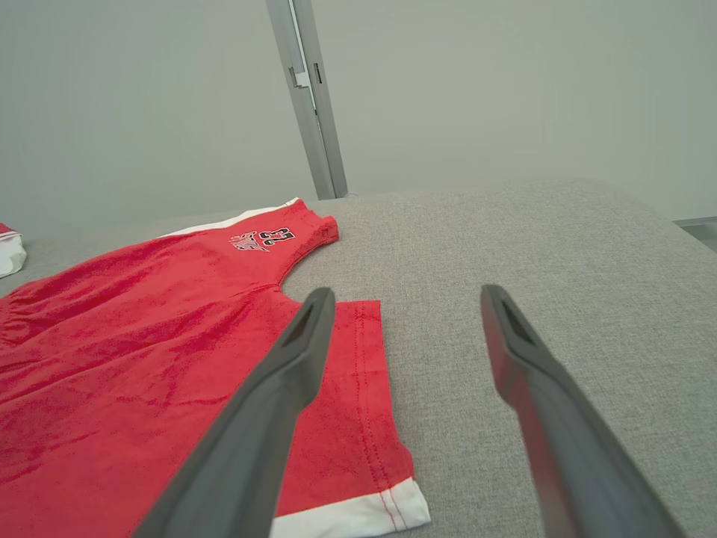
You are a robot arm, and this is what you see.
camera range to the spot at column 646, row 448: 16.2 centimetres
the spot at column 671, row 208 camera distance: 76.7 centimetres
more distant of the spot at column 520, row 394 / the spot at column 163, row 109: the spot at column 163, row 109
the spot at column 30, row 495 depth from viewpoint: 19.9 centimetres
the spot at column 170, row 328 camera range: 27.0 centimetres
